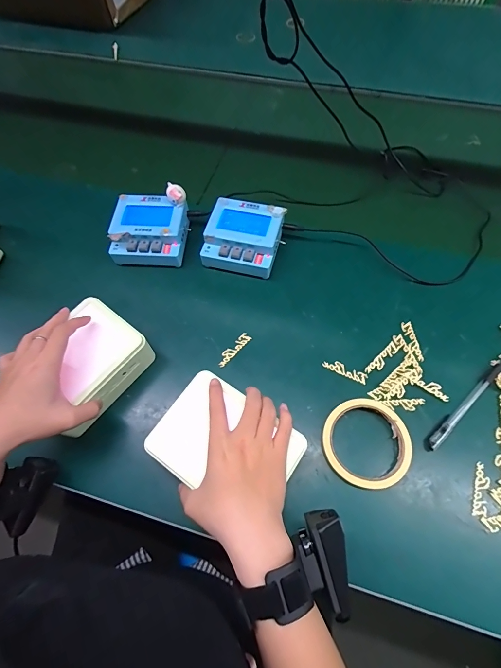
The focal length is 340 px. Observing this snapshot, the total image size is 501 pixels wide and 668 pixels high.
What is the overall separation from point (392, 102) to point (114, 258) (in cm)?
66.0

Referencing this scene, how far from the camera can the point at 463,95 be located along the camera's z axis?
0.694 meters

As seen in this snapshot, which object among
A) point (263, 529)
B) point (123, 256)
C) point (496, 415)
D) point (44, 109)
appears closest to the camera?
point (263, 529)

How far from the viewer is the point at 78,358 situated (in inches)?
15.30

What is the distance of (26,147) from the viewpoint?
75.6 cm

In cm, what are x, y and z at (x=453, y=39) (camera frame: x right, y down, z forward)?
(48.8, -70.9, 81.5)

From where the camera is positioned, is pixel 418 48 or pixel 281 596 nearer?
pixel 281 596

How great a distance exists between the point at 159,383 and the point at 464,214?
54.0cm

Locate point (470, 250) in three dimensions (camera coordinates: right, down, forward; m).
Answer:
(0.332, -0.127, 0.512)

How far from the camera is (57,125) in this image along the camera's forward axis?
0.728 meters

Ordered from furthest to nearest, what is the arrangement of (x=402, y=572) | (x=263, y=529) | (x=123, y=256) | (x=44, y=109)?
(x=44, y=109), (x=123, y=256), (x=402, y=572), (x=263, y=529)

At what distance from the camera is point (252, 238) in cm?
46.0

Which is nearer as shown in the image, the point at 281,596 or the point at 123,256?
the point at 281,596

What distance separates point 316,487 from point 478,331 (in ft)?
0.959

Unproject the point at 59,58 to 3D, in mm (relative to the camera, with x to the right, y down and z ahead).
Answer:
(-440, -636, 780)

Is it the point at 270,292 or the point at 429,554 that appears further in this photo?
the point at 270,292

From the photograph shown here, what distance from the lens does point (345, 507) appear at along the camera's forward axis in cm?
36.4

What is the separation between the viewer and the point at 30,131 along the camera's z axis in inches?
28.62

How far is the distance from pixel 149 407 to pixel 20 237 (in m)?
0.384

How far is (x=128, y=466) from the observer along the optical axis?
39.1cm

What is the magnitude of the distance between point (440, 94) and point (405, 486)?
0.783 meters

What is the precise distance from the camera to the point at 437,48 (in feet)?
2.643

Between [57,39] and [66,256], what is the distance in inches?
27.95
